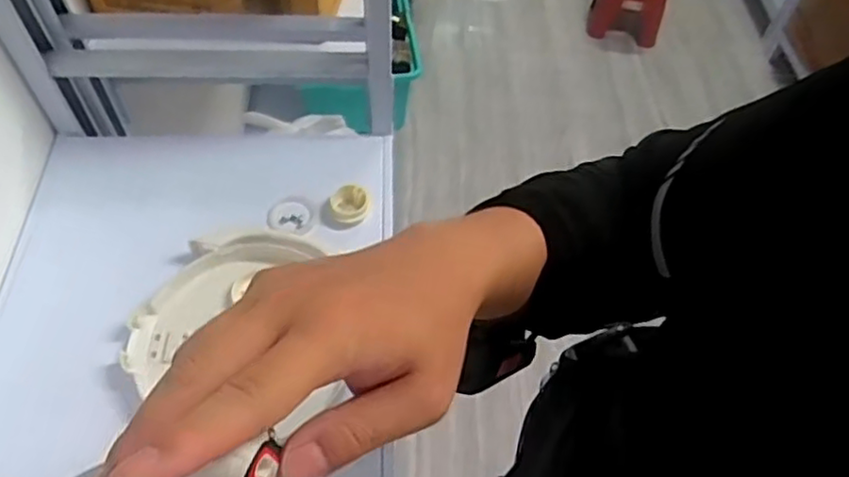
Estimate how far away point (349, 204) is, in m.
0.732
